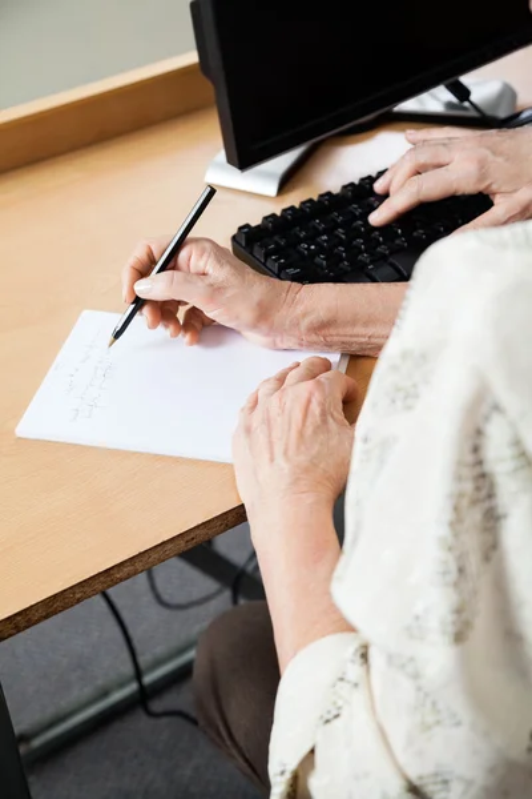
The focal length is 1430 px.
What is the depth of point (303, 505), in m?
1.137
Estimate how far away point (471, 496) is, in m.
0.910
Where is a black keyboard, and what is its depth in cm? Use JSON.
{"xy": [349, 237], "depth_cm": 138.1}
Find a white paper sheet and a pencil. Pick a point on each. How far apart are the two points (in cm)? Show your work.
White paper sheet: pixel (149, 390), depth ≈ 125.6 cm
Pencil: pixel (165, 260), depth ≈ 131.1 cm
Difference across the image ≈ 12.1 cm
Depth difference = 131.1 - 125.6 = 5.5 cm
Straight-line distance = √(difference across the image² + depth difference²) = √(12.1² + 5.5²) = 13.3 cm
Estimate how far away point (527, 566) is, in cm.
91.3
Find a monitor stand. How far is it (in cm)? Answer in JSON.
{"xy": [404, 112], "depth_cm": 163.4}
